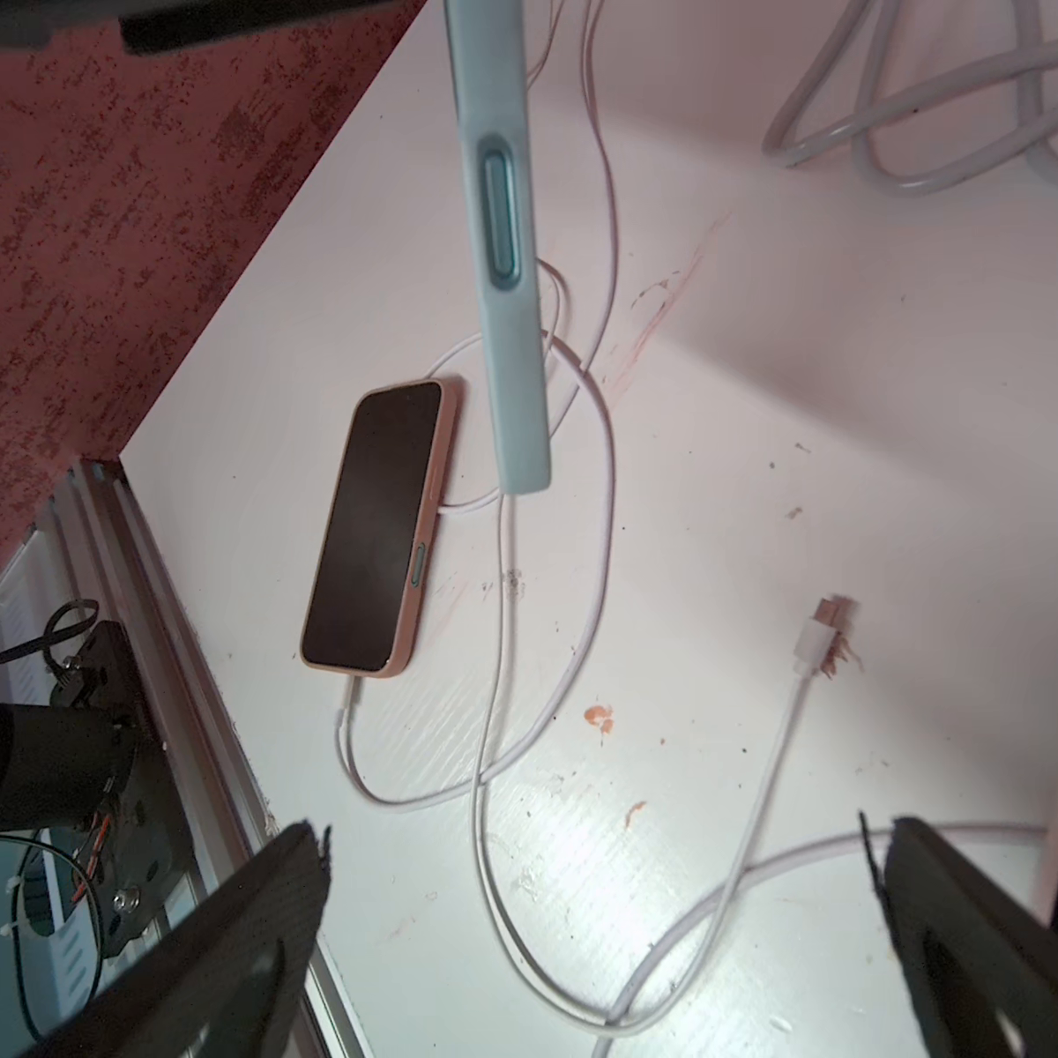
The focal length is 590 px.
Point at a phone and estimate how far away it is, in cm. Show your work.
Position in the image: (372, 567)
Edge pixels: (351, 673), (407, 384)
Span in the image = sqrt((407 - 351)^2 + (673 - 384)^2) = 294 px
Real span ≈ 14.8 cm
Depth = focal length * real span / span in the image = 590 * 14.8 / 294 = 29.7 cm
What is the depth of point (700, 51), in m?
0.323
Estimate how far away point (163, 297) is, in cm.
53.2
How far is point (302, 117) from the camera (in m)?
0.534
